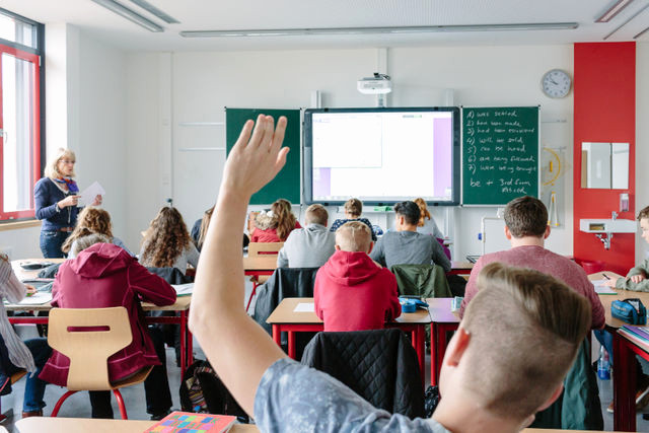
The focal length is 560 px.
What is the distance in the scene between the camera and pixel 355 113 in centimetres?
704

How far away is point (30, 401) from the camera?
306 centimetres

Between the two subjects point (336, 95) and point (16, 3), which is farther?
point (336, 95)

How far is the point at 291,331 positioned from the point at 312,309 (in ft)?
0.63

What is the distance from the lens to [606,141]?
22.7 feet

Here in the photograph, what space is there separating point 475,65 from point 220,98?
332 cm

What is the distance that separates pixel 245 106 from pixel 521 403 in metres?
6.97

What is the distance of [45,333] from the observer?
13.3 feet

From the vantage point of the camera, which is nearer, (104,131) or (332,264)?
(332,264)

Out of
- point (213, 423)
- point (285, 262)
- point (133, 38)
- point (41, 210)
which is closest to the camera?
point (213, 423)

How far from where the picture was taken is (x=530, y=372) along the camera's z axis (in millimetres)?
688

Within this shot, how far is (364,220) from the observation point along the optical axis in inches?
192

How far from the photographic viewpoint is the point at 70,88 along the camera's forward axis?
20.5 ft

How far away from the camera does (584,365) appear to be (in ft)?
7.07

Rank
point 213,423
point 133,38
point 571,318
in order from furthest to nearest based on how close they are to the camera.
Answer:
point 133,38 > point 213,423 > point 571,318

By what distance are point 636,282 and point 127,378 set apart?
2863 millimetres

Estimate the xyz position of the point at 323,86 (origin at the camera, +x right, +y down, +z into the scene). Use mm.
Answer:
(-7, -1685, 7238)

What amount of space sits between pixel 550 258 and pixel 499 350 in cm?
180

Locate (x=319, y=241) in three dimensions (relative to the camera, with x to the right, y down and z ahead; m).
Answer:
(-0.03, 0.18, 4.07)

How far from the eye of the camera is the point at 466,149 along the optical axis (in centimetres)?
697

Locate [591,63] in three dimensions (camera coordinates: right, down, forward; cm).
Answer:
(330, -189, 689)

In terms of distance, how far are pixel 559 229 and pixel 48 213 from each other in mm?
5831

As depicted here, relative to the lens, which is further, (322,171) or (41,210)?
(322,171)
